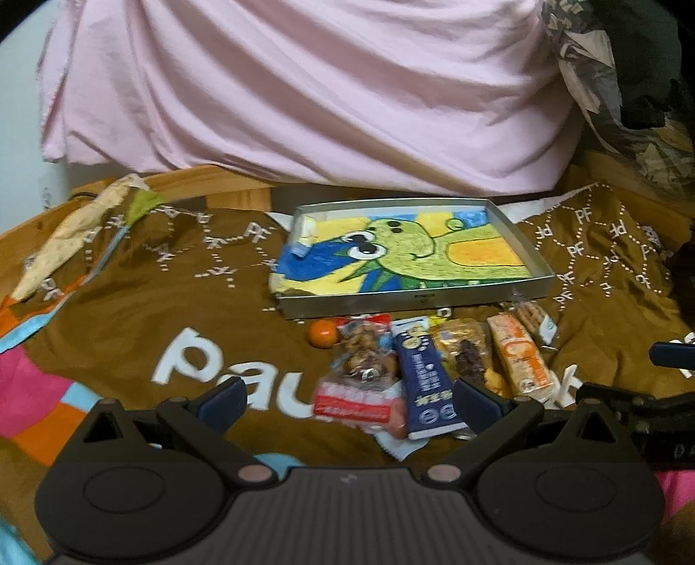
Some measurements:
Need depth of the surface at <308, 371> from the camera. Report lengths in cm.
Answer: about 28.4 centimetres
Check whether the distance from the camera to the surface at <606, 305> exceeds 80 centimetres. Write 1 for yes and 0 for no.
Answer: 0
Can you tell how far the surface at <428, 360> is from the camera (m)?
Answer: about 0.271 metres
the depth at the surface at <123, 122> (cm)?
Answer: about 42.4 centimetres
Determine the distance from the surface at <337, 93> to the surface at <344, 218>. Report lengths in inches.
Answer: about 8.9 inches
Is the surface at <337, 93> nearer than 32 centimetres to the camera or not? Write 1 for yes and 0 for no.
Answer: 0
